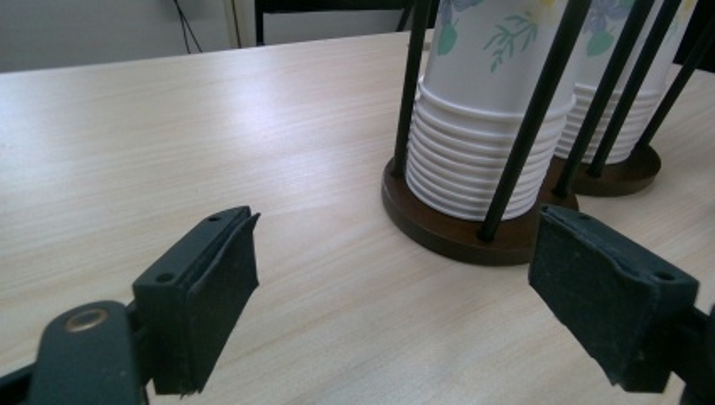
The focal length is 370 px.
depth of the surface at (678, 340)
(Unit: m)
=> 0.062
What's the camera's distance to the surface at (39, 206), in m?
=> 0.200
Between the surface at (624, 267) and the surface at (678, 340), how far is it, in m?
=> 0.014
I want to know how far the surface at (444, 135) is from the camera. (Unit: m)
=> 0.165
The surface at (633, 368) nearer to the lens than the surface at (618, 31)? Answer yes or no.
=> yes
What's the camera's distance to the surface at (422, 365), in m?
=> 0.136
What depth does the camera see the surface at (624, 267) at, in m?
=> 0.067
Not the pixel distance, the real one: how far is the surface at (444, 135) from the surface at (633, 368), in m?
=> 0.117
